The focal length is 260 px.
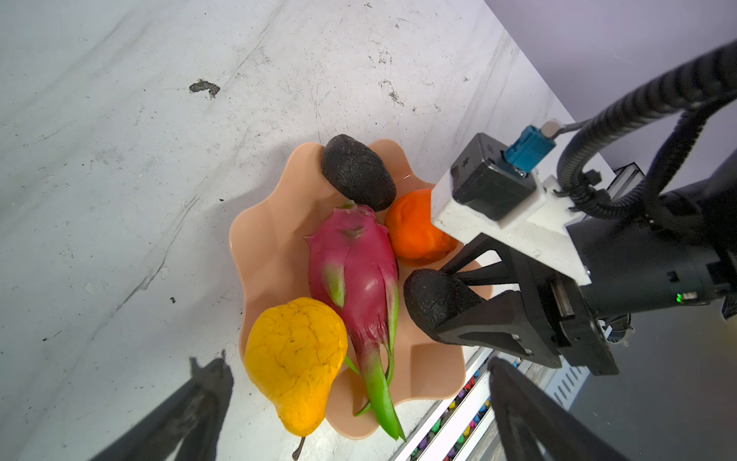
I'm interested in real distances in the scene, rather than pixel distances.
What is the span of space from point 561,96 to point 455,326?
0.607 m

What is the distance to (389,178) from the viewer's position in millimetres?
265

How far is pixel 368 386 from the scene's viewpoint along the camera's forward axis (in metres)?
0.204

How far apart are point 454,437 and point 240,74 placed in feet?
1.554

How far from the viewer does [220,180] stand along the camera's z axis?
0.285 m

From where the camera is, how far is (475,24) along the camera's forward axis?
0.508m

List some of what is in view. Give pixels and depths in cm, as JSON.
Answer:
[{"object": "magenta dragon fruit", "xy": [355, 271], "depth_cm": 21.0}, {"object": "yellow pear", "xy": [294, 354], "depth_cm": 15.8}, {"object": "peach-pink fruit bowl", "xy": [275, 255], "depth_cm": 25.2}]

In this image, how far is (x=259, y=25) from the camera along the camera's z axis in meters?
0.355

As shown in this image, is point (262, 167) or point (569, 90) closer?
point (262, 167)

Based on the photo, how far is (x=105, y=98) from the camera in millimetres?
272

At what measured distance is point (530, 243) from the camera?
0.465 ft

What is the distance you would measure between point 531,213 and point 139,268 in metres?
0.315

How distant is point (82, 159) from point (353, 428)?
34.0 centimetres

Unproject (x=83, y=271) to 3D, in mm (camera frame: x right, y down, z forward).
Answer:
(-248, 37, 229)

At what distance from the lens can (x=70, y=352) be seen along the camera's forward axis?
21.3 cm

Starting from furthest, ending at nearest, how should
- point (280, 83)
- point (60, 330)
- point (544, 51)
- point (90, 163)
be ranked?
point (544, 51)
point (280, 83)
point (90, 163)
point (60, 330)

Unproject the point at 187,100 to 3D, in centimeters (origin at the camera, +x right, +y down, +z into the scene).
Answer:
(-20.1, -13.6, 29.8)

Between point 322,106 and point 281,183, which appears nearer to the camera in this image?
point 281,183
